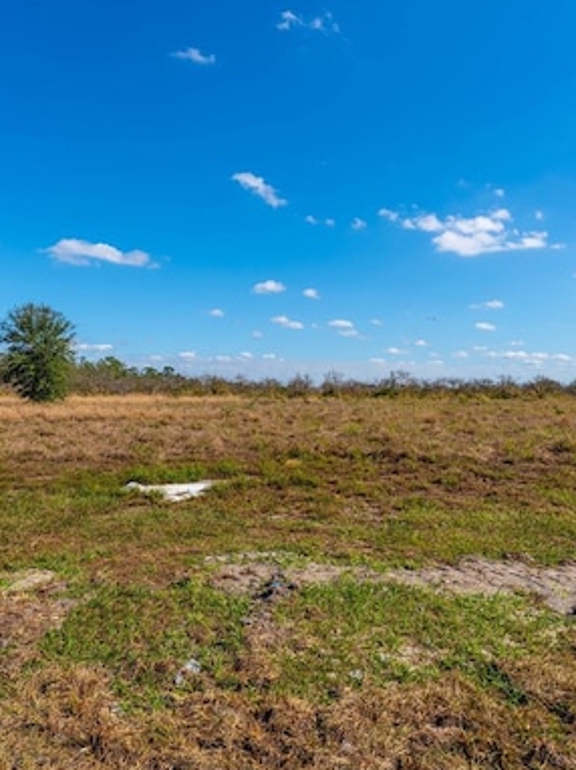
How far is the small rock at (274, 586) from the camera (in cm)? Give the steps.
Edges: (254, 596), (298, 584)
Real size ≈ 44.1 cm
Apparent size = √((298 - 254)² + (596 - 584)²) = 46 px
Focal length ≈ 540 px
Depth = focal length × real size / apparent size = 540 × 44.1 / 46 = 517.7 cm
